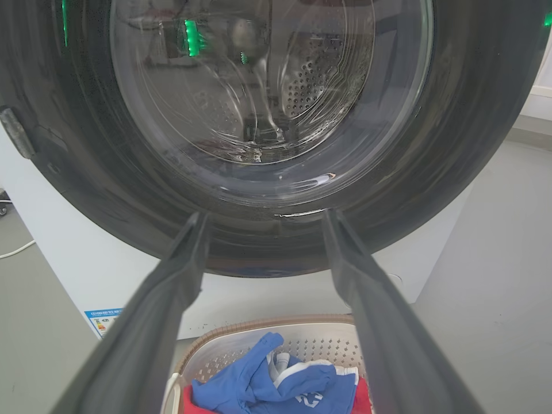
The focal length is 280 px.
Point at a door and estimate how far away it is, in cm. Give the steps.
Pixel: (460, 143)
Edges: (17, 138), (503, 138)
Span in the image = 503 - 17 = 486 px
Actual span ≈ 47.6 cm
Distance from the camera = focal length · actual span / span in the image = 280 · 47.6 / 486 = 27.4 cm
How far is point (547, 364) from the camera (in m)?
0.500
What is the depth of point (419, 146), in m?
0.317
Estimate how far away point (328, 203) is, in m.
0.351
